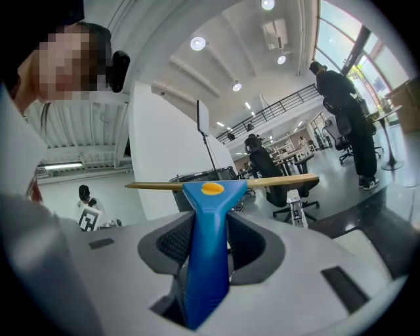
Check whether pixel (133, 219) lies at a greater depth than pixel (266, 159). -> Yep.
Along the viewing direction, how far away is pixel (246, 127)? -> 6.43 m.
Pixel (149, 101) — depth? -> 1.02 m.
what depth is pixel (269, 102) at -> 4.93 m.
Is the gap between the camera and pixel (253, 196) smaller than 4 m? -> Yep.
What is the direct line distance between pixel (266, 159) and pixel (189, 130)? -> 2.70 m.
What is the distance between the camera and pixel (189, 130)? -> 3.06 m.
Please compute the straight-line distance between pixel (269, 102) and pixel (133, 219). -> 8.93 m.
